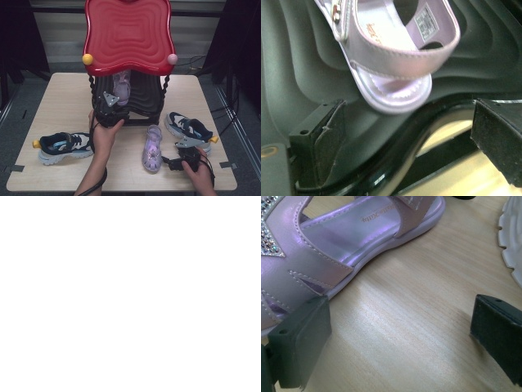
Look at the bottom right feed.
Pick the farther one: the spot at pixel (433,310) or the spot at pixel (277,302). Answer in a sentence.
Checking the spot at pixel (433,310) against the spot at pixel (277,302), the farther from the camera turns out to be the spot at pixel (433,310).
Depth estimate for the spot at pixel (339,363), please. No need to be exact. Answer in a sentence.
The camera is separated from the spot at pixel (339,363) by 9 cm.
If I'm looking through this camera, how far away is the spot at pixel (448,360)? No need to be exact. Answer in a sentence.
The range from the camera to the spot at pixel (448,360) is 10 cm.
In this photo, does the spot at pixel (495,320) lie less than 5 cm from the point the shot was taken from? Write 1 for yes and 0 for no.
0
how about the spot at pixel (262,236), is it farther than 6 cm from the camera
Write 1 for yes and 0 for no.
1
please estimate depth for the spot at pixel (515,312)
No need to be exact. Answer in a sentence.
The picture puts the spot at pixel (515,312) at a depth of 7 cm.
